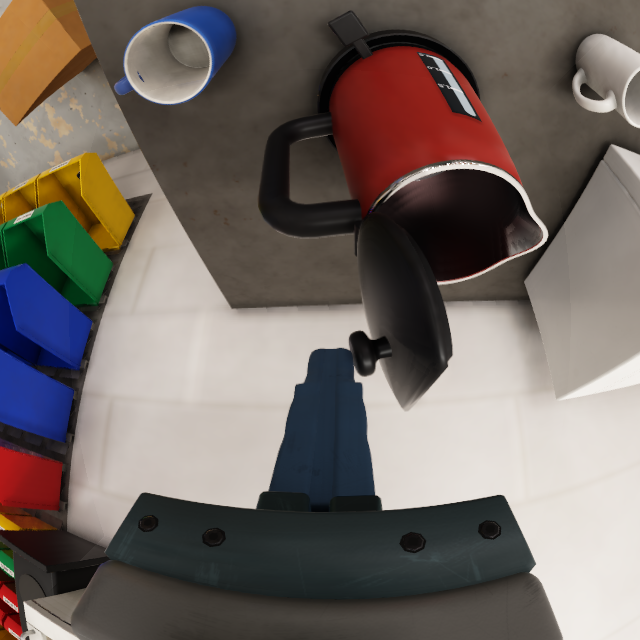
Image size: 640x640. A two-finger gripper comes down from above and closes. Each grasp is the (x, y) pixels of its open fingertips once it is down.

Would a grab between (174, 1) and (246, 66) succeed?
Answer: No

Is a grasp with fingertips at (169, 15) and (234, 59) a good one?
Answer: Yes

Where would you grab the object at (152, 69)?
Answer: [[176, 8], [225, 67]]

